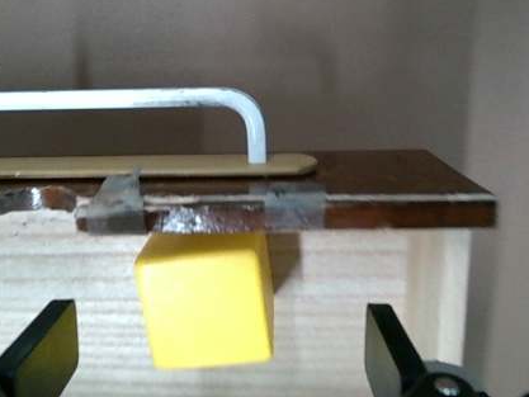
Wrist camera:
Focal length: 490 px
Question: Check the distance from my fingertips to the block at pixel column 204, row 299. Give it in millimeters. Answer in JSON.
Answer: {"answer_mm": 29}

